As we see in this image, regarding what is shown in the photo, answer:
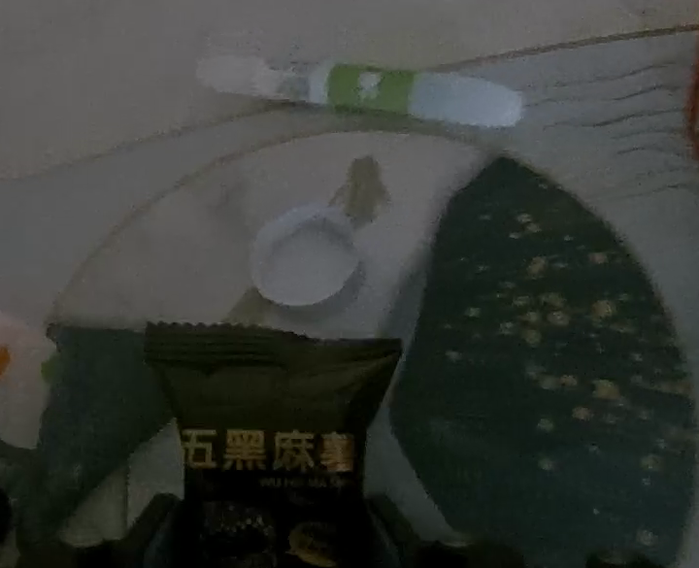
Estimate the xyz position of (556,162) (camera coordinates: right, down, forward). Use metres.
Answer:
(0.079, -0.046, 0.265)

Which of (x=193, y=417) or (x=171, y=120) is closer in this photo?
(x=193, y=417)

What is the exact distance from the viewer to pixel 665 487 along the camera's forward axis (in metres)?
0.201

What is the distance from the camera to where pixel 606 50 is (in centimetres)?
28.8

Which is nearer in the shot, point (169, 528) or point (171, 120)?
point (169, 528)

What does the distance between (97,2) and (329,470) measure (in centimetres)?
33.8

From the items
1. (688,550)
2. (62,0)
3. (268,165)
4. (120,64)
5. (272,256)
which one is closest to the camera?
(688,550)

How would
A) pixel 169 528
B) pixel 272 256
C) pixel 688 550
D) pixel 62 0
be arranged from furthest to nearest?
pixel 62 0 > pixel 272 256 > pixel 688 550 > pixel 169 528

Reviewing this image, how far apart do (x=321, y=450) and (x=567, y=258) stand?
148 millimetres

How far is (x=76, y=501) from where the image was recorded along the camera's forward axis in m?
0.229

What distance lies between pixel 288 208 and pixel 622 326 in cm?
13.0

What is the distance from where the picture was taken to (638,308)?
0.231m

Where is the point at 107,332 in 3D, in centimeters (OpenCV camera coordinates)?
(-9.1, 1.8, 26.2)

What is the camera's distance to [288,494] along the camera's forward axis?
0.125 meters

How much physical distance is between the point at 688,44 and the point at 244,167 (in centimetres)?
20.3

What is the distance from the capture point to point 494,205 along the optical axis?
26.0 cm

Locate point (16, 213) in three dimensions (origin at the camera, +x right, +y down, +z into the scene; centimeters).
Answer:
(-14.9, -3.4, 30.2)

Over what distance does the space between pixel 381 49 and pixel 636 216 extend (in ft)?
0.434

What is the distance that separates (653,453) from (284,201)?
0.161m

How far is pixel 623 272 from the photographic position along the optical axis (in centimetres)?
23.9

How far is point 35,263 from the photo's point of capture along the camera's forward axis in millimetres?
285

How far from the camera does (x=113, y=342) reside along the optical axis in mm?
259

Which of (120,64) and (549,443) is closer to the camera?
(549,443)
